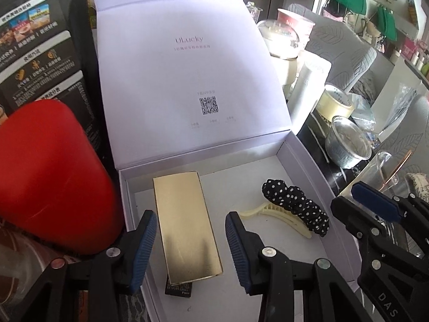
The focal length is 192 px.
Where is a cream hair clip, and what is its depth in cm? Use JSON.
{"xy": [279, 214], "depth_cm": 20.7}
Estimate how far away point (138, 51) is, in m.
0.188
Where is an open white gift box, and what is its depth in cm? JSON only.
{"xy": [308, 167], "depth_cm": 20.8}
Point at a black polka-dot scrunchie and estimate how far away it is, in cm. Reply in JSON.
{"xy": [299, 204], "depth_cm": 18.4}
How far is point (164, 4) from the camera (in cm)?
19.1
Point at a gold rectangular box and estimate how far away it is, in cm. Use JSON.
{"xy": [187, 226], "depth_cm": 15.7}
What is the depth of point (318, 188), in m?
0.197
